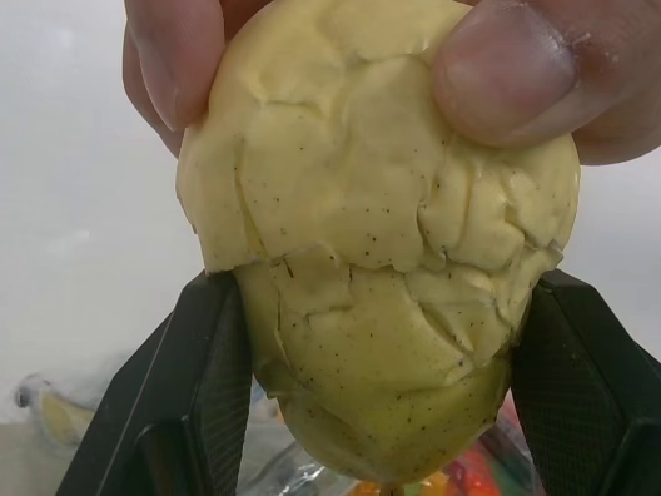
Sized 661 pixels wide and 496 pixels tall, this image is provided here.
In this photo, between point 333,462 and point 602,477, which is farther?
point 333,462

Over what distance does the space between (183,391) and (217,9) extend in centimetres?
5.7

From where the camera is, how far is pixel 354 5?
0.07m

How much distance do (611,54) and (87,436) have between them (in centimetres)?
8.1

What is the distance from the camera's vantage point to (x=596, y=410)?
2.55 inches

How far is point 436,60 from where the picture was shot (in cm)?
6.5

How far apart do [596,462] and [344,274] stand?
0.136 ft

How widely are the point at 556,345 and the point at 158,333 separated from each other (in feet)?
0.20

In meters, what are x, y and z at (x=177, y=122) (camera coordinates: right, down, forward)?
(-0.025, -0.021, 0.081)

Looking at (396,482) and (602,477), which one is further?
(396,482)

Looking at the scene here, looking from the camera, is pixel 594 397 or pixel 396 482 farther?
pixel 396 482

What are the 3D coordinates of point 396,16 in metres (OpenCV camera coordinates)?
(0.010, -0.034, 0.071)

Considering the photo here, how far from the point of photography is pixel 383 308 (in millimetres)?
72

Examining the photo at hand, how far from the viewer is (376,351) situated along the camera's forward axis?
7.4 centimetres

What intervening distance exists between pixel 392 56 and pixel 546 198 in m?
0.03

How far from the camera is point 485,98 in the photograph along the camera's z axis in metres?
0.06

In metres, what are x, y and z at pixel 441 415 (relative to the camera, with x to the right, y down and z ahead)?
(0.018, 0.027, 0.081)

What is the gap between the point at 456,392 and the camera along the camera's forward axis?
3.12 inches

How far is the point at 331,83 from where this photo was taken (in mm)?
69

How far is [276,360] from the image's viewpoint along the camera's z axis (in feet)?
0.27

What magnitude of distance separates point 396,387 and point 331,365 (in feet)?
0.03
